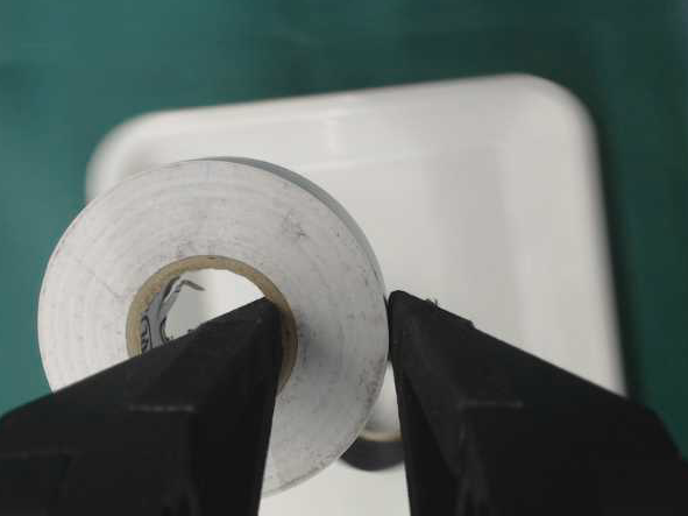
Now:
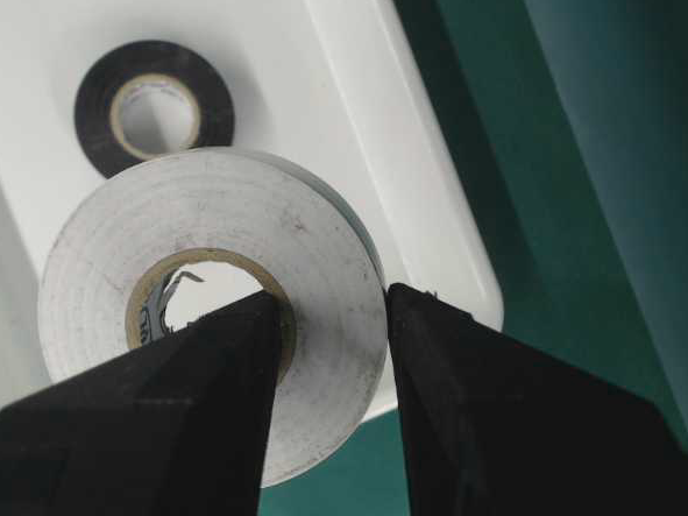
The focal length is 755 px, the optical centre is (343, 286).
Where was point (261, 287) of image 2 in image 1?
moved
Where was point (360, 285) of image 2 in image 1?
moved
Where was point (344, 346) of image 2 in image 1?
moved
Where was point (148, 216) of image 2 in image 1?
moved
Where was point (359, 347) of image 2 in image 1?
moved
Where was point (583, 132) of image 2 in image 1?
out of view
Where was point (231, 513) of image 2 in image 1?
on the gripper
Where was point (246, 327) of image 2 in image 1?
on the gripper
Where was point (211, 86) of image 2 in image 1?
hidden
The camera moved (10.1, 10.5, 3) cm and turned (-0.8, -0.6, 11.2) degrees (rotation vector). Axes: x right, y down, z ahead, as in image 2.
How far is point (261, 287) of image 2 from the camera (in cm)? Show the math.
Match in image 1: it moved, so can't triangulate
Depth by eye ≈ 15.2 cm
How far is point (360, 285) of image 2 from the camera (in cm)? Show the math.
Match in image 1: it moved, so can't triangulate
Depth by eye ≈ 14.5 cm
